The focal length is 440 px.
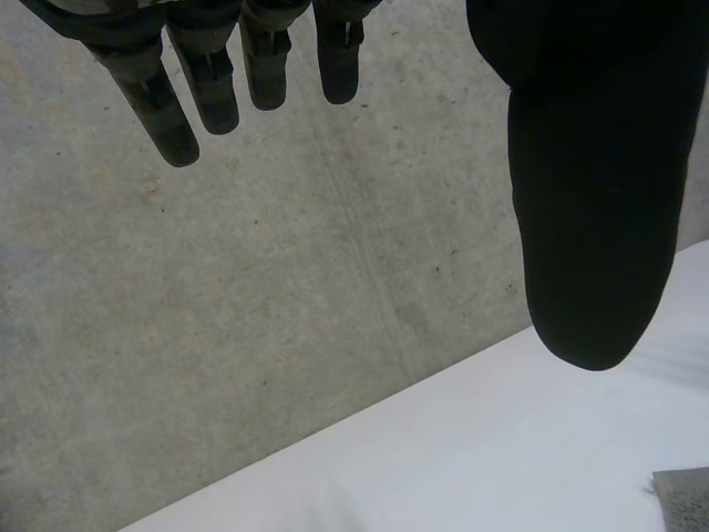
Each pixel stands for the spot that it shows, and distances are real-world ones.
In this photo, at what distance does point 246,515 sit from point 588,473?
1.206 feet

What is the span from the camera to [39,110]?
0.542 metres

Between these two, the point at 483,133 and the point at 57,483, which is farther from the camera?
the point at 483,133

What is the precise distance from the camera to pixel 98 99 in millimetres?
559

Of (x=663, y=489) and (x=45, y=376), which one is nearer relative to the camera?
(x=663, y=489)

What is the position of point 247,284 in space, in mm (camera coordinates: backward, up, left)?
(-613, -21, 152)

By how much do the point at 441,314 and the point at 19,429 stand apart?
59.5 centimetres

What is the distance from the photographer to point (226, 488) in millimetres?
576

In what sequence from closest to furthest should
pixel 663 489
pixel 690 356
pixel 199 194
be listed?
pixel 663 489, pixel 690 356, pixel 199 194

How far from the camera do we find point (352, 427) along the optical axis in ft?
2.016

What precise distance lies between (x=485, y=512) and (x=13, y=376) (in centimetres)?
57.2

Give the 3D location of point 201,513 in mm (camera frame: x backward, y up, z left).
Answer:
(-538, -305, 193)

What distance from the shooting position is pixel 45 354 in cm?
55.0

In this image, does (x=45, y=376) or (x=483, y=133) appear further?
(x=483, y=133)

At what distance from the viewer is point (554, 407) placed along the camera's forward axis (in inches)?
18.62

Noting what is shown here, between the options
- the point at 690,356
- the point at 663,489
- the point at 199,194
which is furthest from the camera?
the point at 199,194

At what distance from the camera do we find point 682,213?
0.824 m

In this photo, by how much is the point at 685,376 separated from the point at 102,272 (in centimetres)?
69.4

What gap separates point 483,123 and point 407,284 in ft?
0.958

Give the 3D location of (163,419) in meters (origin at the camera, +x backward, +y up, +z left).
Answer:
(-0.588, -0.204, 0.261)

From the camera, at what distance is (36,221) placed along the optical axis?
543mm

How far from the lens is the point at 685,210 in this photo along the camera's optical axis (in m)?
0.825

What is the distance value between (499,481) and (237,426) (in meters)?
0.370
